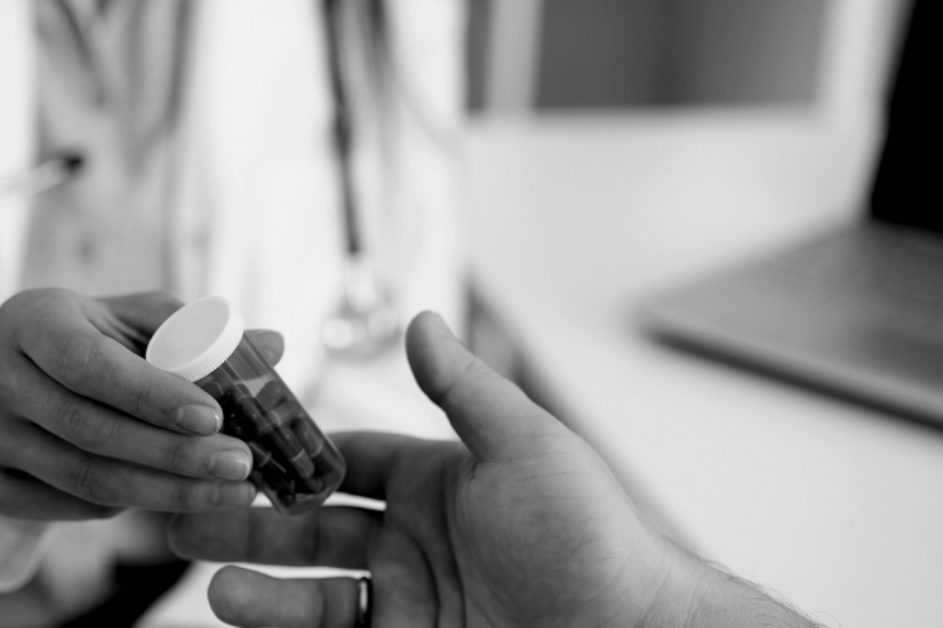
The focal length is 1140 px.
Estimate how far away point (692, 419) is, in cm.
48.6
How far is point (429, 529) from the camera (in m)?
0.40
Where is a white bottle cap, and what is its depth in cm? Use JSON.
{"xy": [196, 338], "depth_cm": 34.1}
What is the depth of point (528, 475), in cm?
36.3
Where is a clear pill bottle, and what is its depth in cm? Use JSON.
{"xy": [250, 403], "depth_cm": 35.5}
